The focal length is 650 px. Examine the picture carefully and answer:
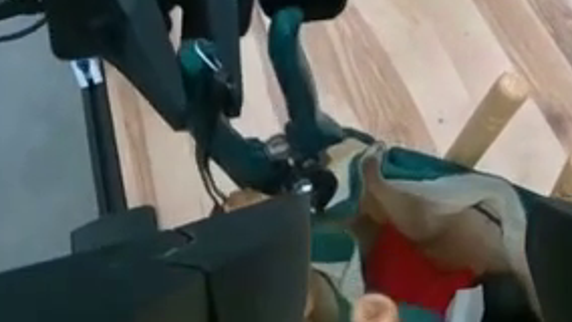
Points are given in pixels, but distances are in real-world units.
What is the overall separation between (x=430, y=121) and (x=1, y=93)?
1478 mm

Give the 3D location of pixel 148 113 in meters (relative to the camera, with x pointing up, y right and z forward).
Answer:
(0.039, -0.110, 0.542)

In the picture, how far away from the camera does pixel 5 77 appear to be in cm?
174.0

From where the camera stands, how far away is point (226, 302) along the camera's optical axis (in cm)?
6.4

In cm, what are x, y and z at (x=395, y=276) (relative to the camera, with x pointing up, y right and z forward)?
(-6.6, 6.4, 37.5)

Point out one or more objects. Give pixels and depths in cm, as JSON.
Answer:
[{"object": "green-handled pruning shears", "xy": [299, 79], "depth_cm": 23.4}]

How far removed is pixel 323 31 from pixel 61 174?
1.15 metres

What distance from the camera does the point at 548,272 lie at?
0.321 feet

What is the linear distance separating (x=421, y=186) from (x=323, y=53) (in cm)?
24.6

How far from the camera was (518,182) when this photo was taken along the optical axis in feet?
1.51

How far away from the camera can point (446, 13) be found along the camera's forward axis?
21.48 inches

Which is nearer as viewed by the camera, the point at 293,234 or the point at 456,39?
the point at 293,234

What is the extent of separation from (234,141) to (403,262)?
0.16 meters

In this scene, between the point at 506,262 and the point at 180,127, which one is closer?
the point at 180,127

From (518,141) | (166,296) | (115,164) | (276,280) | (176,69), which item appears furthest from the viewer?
(115,164)

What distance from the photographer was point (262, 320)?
7.7 cm

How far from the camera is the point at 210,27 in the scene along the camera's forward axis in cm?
22.1

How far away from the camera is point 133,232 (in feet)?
1.59
